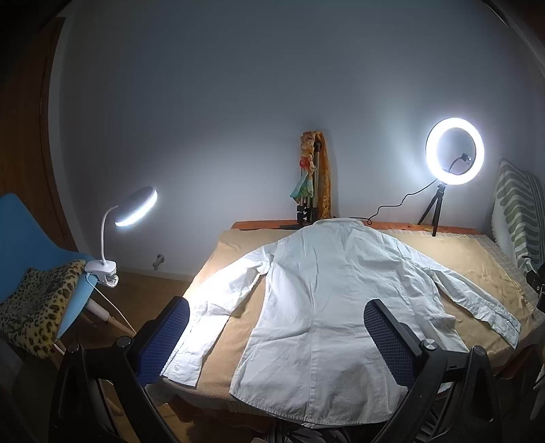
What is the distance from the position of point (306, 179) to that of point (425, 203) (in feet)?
1.724

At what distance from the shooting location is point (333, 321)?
0.365 m

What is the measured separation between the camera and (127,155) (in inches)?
29.73

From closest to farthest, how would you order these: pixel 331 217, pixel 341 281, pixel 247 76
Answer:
1. pixel 341 281
2. pixel 247 76
3. pixel 331 217

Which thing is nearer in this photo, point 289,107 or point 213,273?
point 213,273

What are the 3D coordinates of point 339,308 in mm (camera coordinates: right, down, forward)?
(135, 150, 396)

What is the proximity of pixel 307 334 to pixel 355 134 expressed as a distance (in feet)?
2.091

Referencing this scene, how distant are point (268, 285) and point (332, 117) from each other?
1.873 feet

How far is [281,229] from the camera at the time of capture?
72.2 cm

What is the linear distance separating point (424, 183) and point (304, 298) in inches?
26.51

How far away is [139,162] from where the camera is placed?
768 mm

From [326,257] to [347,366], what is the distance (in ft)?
1.037

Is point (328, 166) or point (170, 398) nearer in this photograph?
point (170, 398)

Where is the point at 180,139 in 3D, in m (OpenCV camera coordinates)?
(-0.365, -0.381, 0.702)

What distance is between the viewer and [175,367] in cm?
29.1

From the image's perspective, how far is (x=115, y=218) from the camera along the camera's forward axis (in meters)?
0.298

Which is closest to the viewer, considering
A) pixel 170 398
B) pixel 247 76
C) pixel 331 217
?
pixel 170 398

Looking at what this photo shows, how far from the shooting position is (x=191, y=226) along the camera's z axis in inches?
35.25

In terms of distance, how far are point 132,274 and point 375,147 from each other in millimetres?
1460

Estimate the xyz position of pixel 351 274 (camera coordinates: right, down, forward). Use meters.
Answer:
(0.193, 0.095, 0.486)

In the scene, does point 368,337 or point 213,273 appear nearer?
point 368,337

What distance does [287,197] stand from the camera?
2.535 feet

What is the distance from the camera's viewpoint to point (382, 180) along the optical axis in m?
0.684
